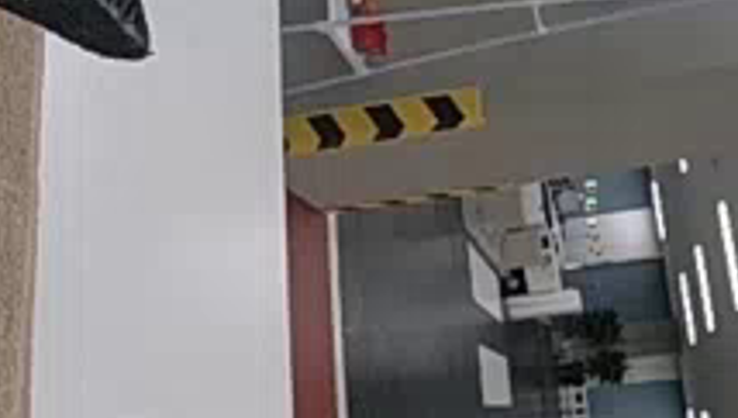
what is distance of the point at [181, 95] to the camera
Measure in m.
Maybe 0.510 meters.
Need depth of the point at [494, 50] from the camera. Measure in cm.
224.9 centimeters from the camera.
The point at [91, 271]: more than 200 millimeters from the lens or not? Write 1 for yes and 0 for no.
1
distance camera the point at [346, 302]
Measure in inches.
Close to 137.6 inches.
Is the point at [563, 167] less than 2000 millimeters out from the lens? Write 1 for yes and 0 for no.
0
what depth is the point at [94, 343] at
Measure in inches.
Estimated at 15.3 inches.
